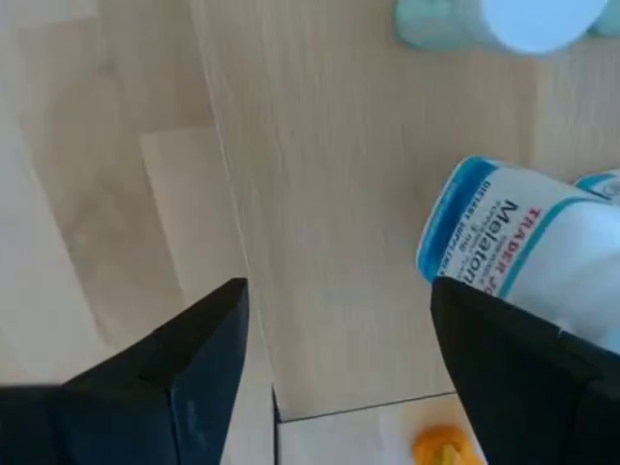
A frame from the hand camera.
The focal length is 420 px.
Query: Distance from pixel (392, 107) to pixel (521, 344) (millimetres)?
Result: Straight line: 96 mm.
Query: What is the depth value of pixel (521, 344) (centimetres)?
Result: About 7.4 cm.
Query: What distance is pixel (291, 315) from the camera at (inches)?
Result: Its depth is about 6.8 in.
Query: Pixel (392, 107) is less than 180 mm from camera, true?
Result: Yes
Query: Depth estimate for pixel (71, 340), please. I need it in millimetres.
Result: Close to 217 mm.
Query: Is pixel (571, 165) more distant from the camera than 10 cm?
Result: Yes
